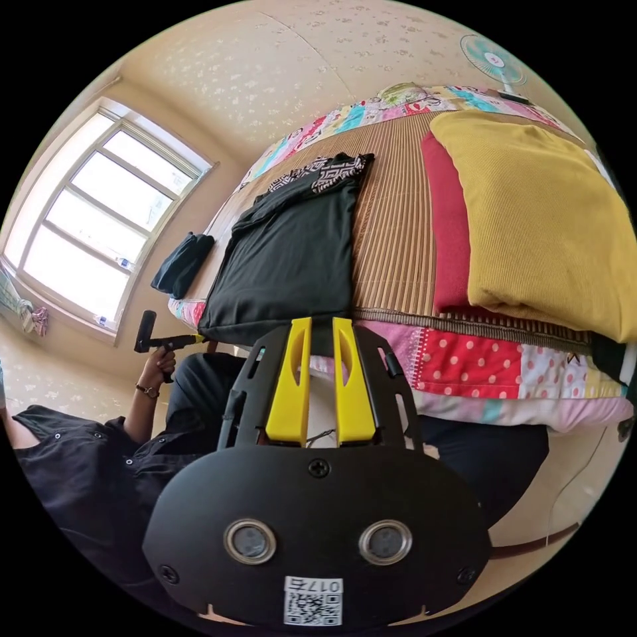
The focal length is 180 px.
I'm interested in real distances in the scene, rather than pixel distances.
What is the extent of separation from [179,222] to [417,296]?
1.92 m

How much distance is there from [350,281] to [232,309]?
27.7 cm

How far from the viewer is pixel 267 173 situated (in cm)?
84.4

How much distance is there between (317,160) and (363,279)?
593 mm

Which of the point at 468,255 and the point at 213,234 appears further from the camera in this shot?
the point at 213,234

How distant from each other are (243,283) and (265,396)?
16.26 inches

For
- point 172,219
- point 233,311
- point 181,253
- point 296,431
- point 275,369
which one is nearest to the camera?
point 296,431

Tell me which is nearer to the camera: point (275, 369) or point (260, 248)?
point (275, 369)

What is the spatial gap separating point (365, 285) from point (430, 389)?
0.16 meters

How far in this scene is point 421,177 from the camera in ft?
0.85

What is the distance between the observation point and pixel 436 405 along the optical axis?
0.18 metres

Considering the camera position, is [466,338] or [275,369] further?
[466,338]

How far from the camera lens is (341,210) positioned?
1.122 feet

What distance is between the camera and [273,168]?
82.6cm

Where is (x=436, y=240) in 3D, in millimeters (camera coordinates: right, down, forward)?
(138, -98, 174)

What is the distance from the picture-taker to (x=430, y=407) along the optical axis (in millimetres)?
184

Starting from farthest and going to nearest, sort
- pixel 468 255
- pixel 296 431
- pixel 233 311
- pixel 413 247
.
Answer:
pixel 233 311
pixel 413 247
pixel 468 255
pixel 296 431

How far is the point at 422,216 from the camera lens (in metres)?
0.23

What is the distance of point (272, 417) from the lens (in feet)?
0.21

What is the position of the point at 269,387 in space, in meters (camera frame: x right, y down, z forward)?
(-0.020, 0.026, 0.074)

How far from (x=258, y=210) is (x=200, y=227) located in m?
1.33

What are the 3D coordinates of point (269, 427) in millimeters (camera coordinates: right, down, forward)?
(-17, 37, 60)

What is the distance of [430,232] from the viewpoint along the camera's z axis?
21.7 centimetres
